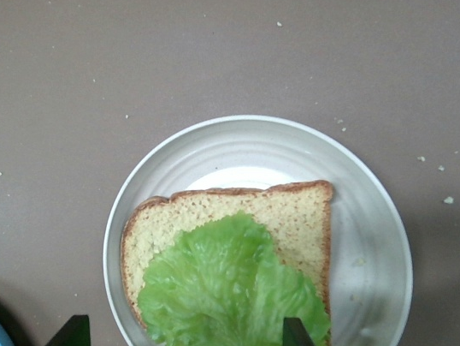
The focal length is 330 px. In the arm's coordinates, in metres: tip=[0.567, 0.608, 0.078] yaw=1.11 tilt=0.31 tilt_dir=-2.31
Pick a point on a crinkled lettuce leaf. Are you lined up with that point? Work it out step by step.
Crinkled lettuce leaf: at (227, 319)
Where the gripper would land: (196, 317)
Offset right in the image ≈ 0.016 m
Offset up in the image ≈ 0.001 m
Image right, in the arm's axes = (cos(yaw), sin(yaw)) = (cos(1.11), sin(1.11)) = (0.445, 0.896)
Image up, in the arm's axes = (-sin(yaw), cos(yaw)) = (-0.896, 0.445)
Move = offset right × image right + offset up × image up = 0.016 × (0.445, 0.896) + 0.001 × (-0.896, 0.445) = (0.006, 0.015) m
Goal = tip + move = (0.567, 0.608) + (0.006, 0.015) = (0.573, 0.623) m
Length of the move = √(0.006² + 0.015²) = 0.016 m
Lined up (within 0.02 m)? 0.016 < 0.02, so yes
